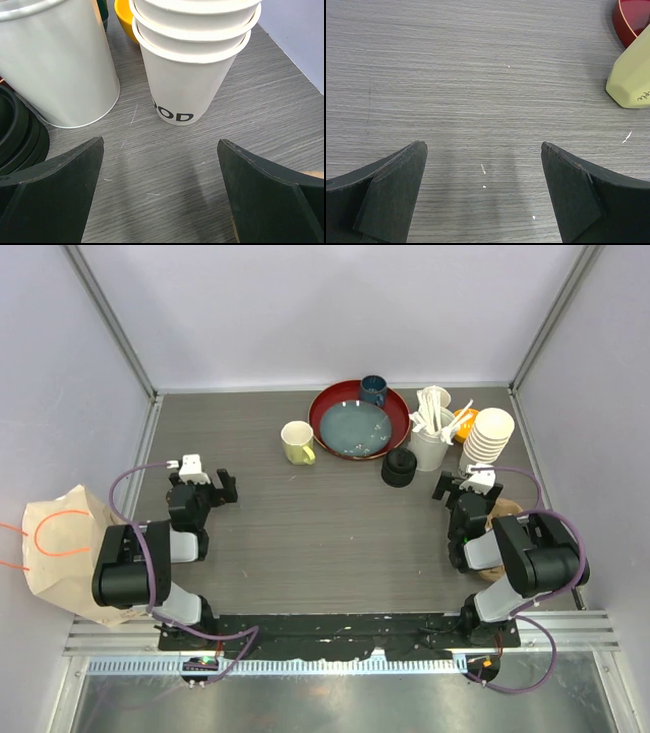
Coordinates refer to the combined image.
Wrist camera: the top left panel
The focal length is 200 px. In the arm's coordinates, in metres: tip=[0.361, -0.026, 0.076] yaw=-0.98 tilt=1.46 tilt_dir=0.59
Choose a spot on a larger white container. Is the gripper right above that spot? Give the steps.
Larger white container: pixel (56, 66)
Where the gripper would land: (160, 173)
Offset right in the picture: about -0.080 m
Offset up in the picture: about 0.053 m
Picture right, in the arm's axes = (cos(yaw), sin(yaw)) = (cos(-0.98), sin(-0.98)) = (0.557, -0.830)
Picture up, in the arm's axes = (-sin(yaw), cos(yaw)) = (0.830, 0.557)
Move = offset right * picture right + offset up * picture up = -0.080 * (0.557, -0.830) + 0.053 * (0.830, 0.557) = (-0.001, 0.096) m
New position = tip + move = (0.361, -0.026) + (-0.001, 0.096) = (0.360, 0.070) m
Length of the move = sqrt((-0.001)^2 + 0.096^2) = 0.096 m
Lined up (within 0.02 m)? 0.096 >= 0.02, so no
